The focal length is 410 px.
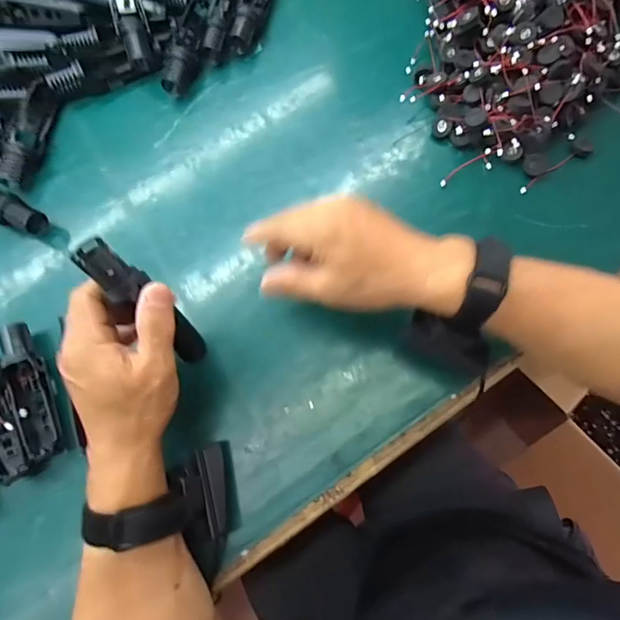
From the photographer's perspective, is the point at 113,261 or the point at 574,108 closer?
the point at 113,261

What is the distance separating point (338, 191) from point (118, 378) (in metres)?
0.272

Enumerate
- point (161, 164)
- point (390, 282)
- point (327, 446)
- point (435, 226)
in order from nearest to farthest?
point (390, 282) → point (327, 446) → point (435, 226) → point (161, 164)

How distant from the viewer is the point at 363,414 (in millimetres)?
357

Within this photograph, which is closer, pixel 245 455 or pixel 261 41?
pixel 245 455

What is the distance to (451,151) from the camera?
0.418 m

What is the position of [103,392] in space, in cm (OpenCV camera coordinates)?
(-13.4, 5.5, 27.9)

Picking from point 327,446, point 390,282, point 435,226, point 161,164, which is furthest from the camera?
point 161,164

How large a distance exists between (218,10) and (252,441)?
45.4 cm

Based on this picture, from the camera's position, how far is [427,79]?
42.8 centimetres

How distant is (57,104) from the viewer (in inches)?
18.71

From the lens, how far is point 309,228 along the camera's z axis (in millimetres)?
287

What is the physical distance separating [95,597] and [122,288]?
0.654ft

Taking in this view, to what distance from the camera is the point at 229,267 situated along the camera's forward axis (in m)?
0.410

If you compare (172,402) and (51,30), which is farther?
(51,30)

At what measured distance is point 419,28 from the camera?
0.460m

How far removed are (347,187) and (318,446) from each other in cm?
25.8

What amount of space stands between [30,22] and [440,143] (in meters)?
0.450

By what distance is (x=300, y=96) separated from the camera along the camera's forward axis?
18.02 inches

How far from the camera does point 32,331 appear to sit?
0.390 meters

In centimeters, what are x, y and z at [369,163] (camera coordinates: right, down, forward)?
(6.4, -15.4, 43.0)

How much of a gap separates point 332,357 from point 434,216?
6.91 inches

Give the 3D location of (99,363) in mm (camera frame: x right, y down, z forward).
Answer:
(-137, 35, 279)
